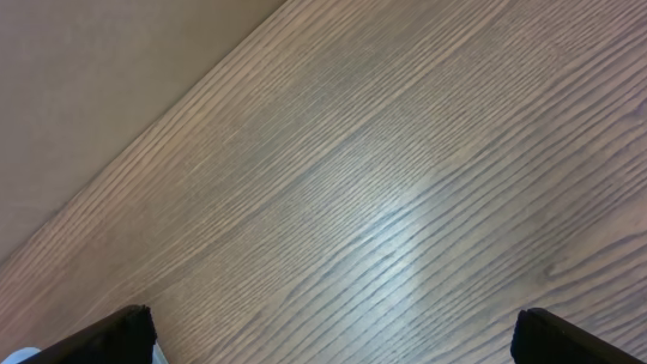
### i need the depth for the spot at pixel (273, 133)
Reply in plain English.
Along the camera's viewing axis, the spot at pixel (273, 133) is 42.1 centimeters out.

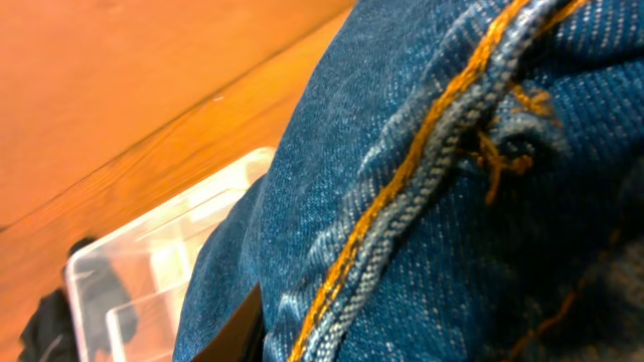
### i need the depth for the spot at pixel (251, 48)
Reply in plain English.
Along the camera's viewing axis, the spot at pixel (251, 48) is 50.7 centimeters out.

